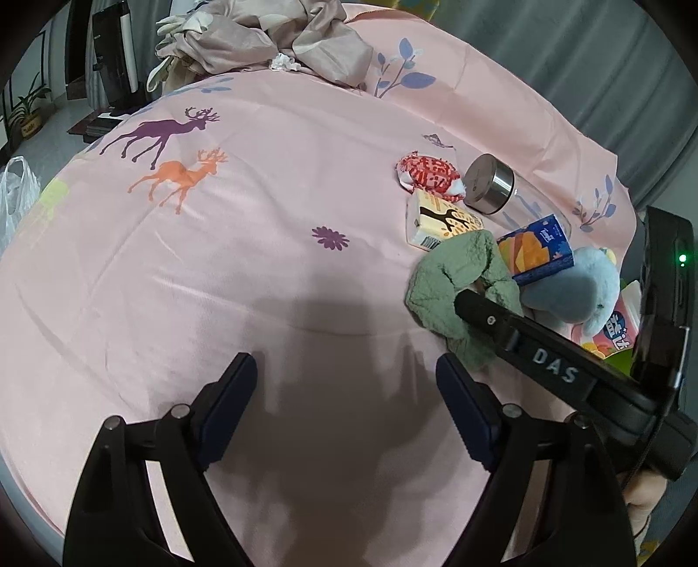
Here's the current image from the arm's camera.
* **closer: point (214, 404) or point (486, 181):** point (214, 404)
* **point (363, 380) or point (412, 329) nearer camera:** point (363, 380)
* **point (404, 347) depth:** 16.0cm
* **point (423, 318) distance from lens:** 16.7cm
